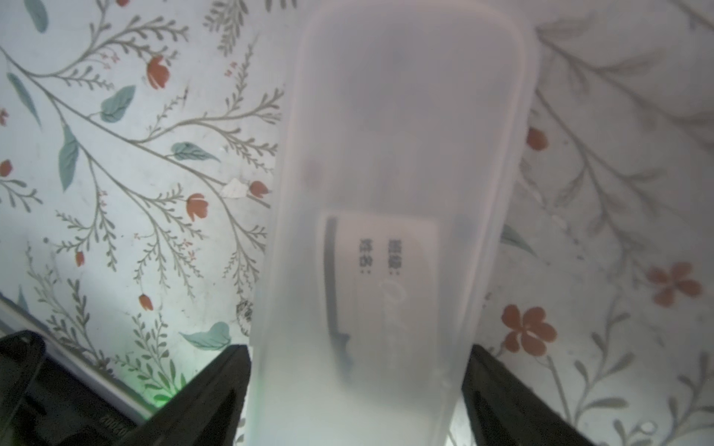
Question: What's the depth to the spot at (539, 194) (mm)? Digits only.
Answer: 87

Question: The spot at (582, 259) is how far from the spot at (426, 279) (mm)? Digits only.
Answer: 53

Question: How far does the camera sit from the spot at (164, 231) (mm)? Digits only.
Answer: 119

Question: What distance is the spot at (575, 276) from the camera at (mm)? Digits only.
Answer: 87

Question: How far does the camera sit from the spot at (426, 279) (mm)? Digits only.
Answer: 96

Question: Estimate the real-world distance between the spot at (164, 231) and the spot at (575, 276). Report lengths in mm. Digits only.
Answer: 172

